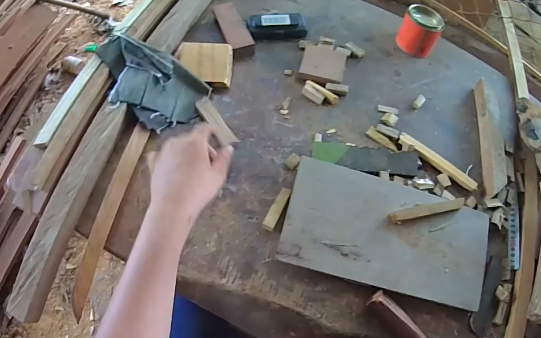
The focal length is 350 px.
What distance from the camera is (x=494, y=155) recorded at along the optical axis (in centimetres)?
51.1

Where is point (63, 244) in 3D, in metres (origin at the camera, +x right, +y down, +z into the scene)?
(-0.298, 0.098, 0.435)

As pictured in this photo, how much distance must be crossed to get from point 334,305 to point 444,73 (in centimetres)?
49.6

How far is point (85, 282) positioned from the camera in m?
0.407

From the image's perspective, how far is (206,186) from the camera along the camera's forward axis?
40.3 cm

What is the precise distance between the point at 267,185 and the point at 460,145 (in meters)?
0.349

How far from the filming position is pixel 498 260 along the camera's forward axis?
456 mm

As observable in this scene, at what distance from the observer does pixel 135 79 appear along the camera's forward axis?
1.716ft

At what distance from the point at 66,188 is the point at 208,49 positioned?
0.318 meters

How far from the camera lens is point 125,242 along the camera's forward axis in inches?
17.88

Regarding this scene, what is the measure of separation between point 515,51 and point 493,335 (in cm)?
65.5

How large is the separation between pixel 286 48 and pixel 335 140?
20.0 centimetres

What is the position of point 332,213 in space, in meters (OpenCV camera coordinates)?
(0.083, 0.058, 0.458)

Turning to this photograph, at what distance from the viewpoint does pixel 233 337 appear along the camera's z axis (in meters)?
0.572

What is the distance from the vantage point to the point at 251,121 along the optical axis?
21.48 inches

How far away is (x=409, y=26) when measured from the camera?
0.585 m

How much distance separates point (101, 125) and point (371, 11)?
22.32 inches

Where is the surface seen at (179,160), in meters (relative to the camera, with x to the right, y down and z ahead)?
(-0.106, -0.012, 0.405)
